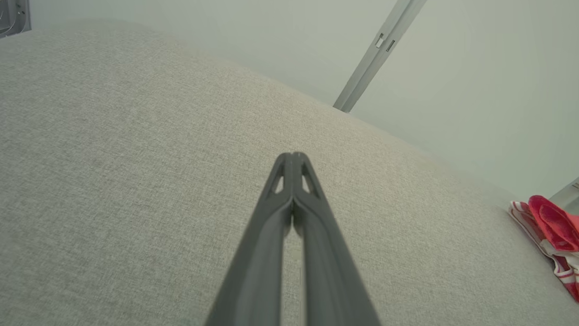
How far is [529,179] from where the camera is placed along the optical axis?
1.003 metres

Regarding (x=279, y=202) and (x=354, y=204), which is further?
(x=354, y=204)

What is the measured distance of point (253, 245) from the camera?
67mm

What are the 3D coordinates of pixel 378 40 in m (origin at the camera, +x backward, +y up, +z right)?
(-0.720, 0.357, 0.261)

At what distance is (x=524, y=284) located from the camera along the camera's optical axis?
338 millimetres

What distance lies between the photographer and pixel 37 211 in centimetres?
16.2

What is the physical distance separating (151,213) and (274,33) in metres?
0.673

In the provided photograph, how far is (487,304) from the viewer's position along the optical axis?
0.927 feet

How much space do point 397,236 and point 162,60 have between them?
1.264 feet

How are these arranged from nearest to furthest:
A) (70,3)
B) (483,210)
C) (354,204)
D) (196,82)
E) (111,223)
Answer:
1. (111,223)
2. (354,204)
3. (196,82)
4. (483,210)
5. (70,3)

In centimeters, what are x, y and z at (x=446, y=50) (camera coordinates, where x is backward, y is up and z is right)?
(-73.5, 33.5, 46.8)

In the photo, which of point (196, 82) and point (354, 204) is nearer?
point (354, 204)

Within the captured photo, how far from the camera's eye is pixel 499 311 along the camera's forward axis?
0.931 ft

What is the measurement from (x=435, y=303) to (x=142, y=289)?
0.260 metres

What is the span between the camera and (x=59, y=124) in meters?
0.209

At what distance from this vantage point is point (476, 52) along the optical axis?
2.409ft

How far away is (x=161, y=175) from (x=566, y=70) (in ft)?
3.760

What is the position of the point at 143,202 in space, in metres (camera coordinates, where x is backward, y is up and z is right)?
(-0.197, -0.031, -0.114)

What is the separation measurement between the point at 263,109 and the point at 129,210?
0.730 feet

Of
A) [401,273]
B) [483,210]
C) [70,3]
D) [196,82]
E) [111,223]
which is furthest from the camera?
[70,3]

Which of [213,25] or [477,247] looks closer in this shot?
[477,247]

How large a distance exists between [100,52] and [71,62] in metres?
0.045

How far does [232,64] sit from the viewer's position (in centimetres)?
44.5
